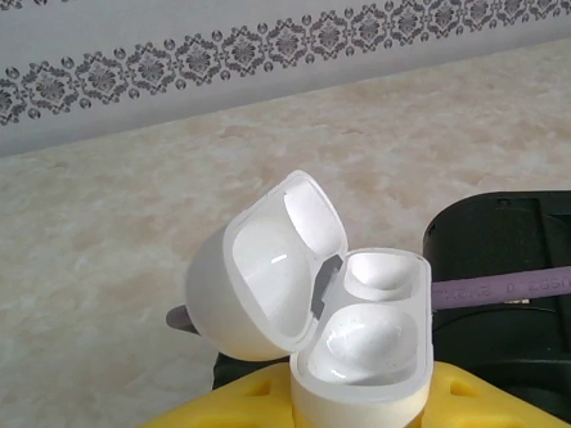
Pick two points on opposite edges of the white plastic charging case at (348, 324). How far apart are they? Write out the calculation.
Actual size ~ 3.7 cm
Edges: (219, 230), (427, 381)
Size in pixels = sqrt((427 - 219)**2 + (381 - 230)**2) = 257 px
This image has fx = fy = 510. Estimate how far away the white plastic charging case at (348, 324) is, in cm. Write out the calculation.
Distance = focal length * actual size / size in pixels = 510 * 3.7 / 257 = 7.3 cm
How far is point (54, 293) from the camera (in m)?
0.48
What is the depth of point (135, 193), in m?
0.58
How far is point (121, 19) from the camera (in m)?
0.59
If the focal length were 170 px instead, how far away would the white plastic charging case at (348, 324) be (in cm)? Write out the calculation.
Distance = focal length * actual size / size in pixels = 170 * 3.7 / 257 = 2.4 cm
